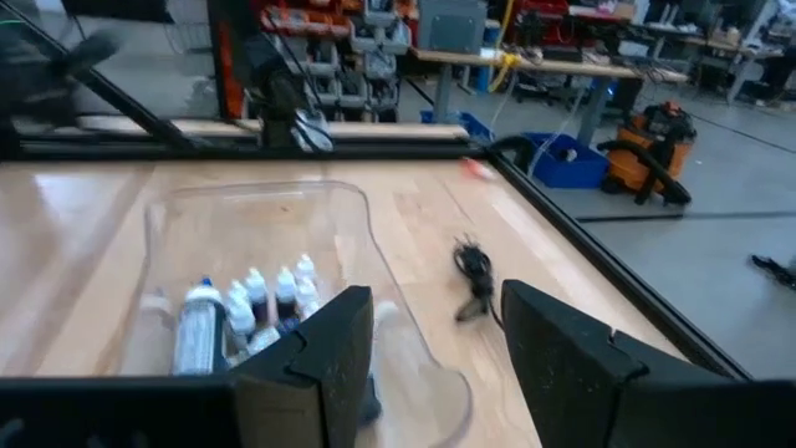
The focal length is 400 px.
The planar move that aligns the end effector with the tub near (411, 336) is 0.001 meters to the left and 0.157 meters down.
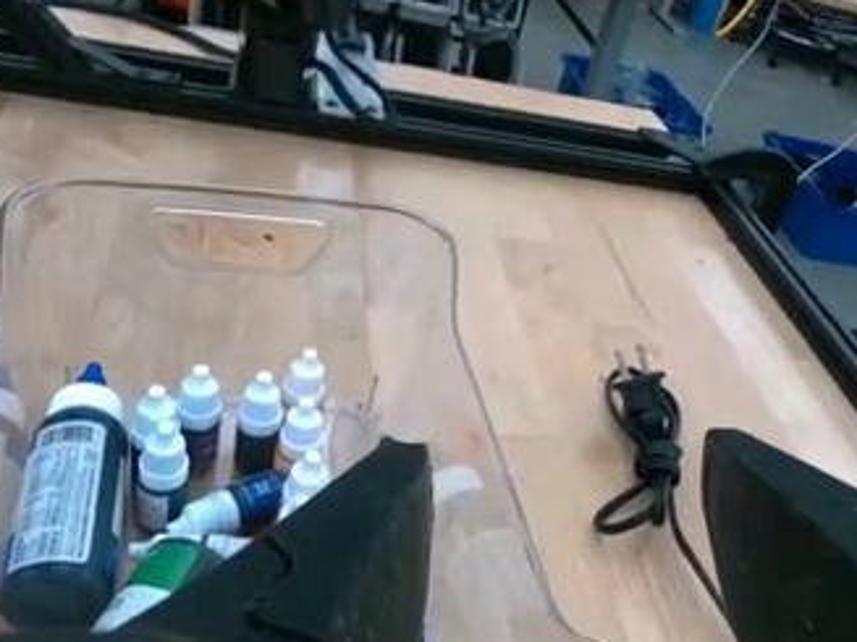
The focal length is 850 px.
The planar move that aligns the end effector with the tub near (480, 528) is 0.014 meters to the left and 0.156 meters down.
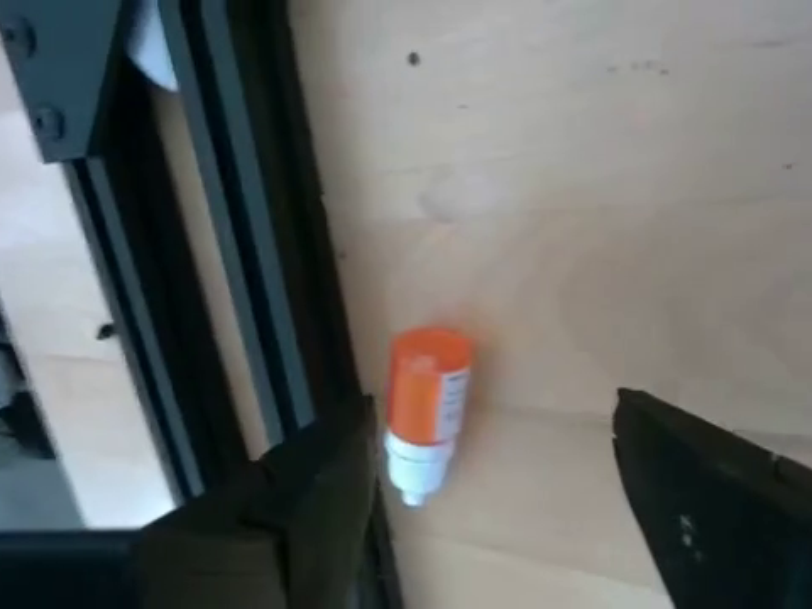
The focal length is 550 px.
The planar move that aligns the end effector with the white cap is 0.014 meters to the left and 0.020 meters down.
